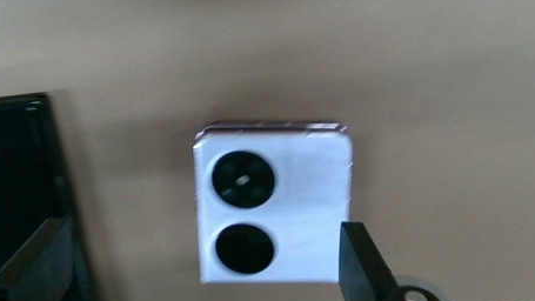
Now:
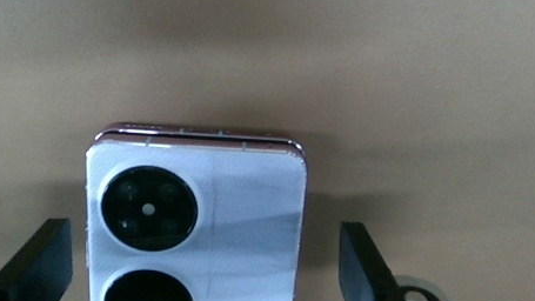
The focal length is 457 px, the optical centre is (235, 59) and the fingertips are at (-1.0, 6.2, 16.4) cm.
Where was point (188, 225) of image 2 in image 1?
[270, 189]
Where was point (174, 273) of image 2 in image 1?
[261, 223]
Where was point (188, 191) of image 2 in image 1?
[269, 166]
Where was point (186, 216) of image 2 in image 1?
[268, 184]
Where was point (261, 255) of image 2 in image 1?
[322, 208]
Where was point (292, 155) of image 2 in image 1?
[339, 137]
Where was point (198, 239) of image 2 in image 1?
[277, 198]
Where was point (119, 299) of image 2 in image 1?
[224, 244]
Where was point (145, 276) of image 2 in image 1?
[241, 227]
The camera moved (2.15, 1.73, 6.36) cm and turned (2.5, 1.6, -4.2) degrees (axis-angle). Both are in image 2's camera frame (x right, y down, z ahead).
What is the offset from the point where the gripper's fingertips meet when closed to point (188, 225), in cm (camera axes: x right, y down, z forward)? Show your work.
Same point in image 1: (270, 189)
Lens distortion: small
Corrected for the turn = (270, 189) rotated by (-2.5, -1.6, 4.2) degrees = (247, 212)
Shift in x = 247 - 188 = 59 px
Pixels from centre = 247 - 235 = 12 px
Depth = (focal length * move right - pixels from centre * move ahead) / shift = (457 * 2.15 - 12 * 6.36) / 59 = (982.55 - 76.32) / 59 = 906.23 / 59 = 15.4 cm
Right of the camera = (x - centre x) * depth / focal length = (188 - 235) * 15.4 / 457 = -1.6 cm
Down from the camera = (y - centre y) * depth / focal length = (225 - 59) * 15.4 / 457 = 5.6 cm
From the fingertips = (right, down, depth) - fingertips = (-1.6, 5.6, 15.4) - (-1.0, 6.2, 16.4) = (-0.6, -0.6, -1.0) cm
Would closing now pinch that exact spot? yes
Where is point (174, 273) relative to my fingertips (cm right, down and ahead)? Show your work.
Same point in image 1: (261, 223)
Lens distortion: small
Corrected for the turn = (261, 223) rotated by (-2.5, -1.6, 4.2) degrees = (236, 247)
Shift in x = 236 - 174 = 62 px
Pixels from centre = 236 - 235 = 1 px
Depth = (focal length * move right - pixels from centre * move ahead) / shift = (457 * 2.15 - 1 * 6.36) / 62 = (982.55 - 6.36) / 62 = 976.19 / 62 = 15.7 cm
Right of the camera = (x - centre x) * depth / focal length = (174 - 235) * 15.7 / 457 = -2.1 cm
Down from the camera = (y - centre y) * depth / focal length = (273 - 59) * 15.7 / 457 = 7.4 cm
From the fingertips = (right, down, depth) - fingertips = (-2.1, 7.4, 15.7) - (-1.0, 6.2, 16.4) = (-1.1, 1.2, -0.7) cm
Would closing now pinch that exact spot? maybe
